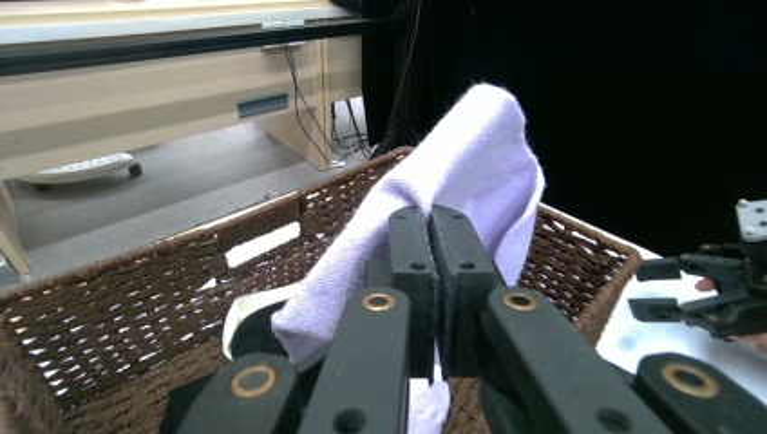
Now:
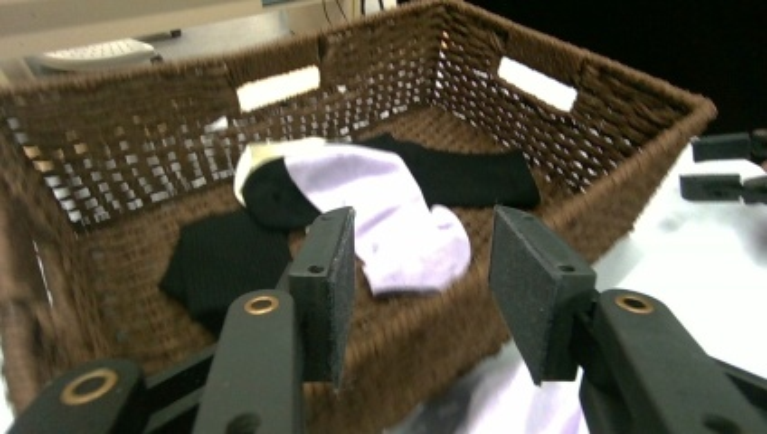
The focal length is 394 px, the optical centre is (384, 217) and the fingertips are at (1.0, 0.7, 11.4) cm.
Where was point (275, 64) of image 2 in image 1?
[260, 226]
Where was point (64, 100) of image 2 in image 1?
[67, 291]
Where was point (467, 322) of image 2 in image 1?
out of view
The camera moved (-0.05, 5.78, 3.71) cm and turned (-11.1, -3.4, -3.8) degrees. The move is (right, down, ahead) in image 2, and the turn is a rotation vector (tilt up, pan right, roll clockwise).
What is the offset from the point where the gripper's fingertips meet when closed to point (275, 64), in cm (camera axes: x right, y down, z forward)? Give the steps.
In image 1: (260, 226)
Lens distortion: small
Corrected for the turn = (260, 226) rotated by (11.1, 3.4, 3.8) degrees = (286, 142)
Shift in y = 142 - 64 = 78 px
Pixels from centre = 142 - 217 = -75 px
Depth = (focal length * move down - pixels from centre * move ahead) / shift = (394 * 5.78 - (-75) * 3.71) / 78 = (2277.32 - (-278.25)) / 78 = 2555.57 / 78 = 32.8 cm
Right of the camera = (x - centre x) * depth / focal length = (275 - 384) * 32.8 / 394 = -9.1 cm
Down from the camera = (y - centre y) * depth / focal length = (64 - 217) * 32.8 / 394 = -12.7 cm
Offset = (right, down, depth) - fingertips = (-9.1, -12.7, 32.8) - (1.0, 0.7, 11.4) = (-10.1, -13.4, 21.4) cm
Between the fingers? no
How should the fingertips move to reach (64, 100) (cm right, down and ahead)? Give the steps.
In image 1: (67, 291)
Lens distortion: small
Corrected for the turn = (67, 291) rotated by (11.1, 3.4, 3.8) degrees = (106, 193)
Shift in y = 193 - 100 = 93 px
Pixels from centre = 193 - 217 = -24 px
Depth = (focal length * move down - pixels from centre * move ahead) / shift = (394 * 5.78 - (-24) * 3.71) / 93 = (2277.32 - (-89.04)) / 93 = 2366.36 / 93 = 25.4 cm
Right of the camera ~ -20.9 cm
Down from the camera ~ -7.7 cm
Offset = (right, down, depth) - fingertips = (-20.9, -7.7, 25.4) - (1.0, 0.7, 11.4) = (-21.9, -8.4, 14.0) cm
Between the fingers? no
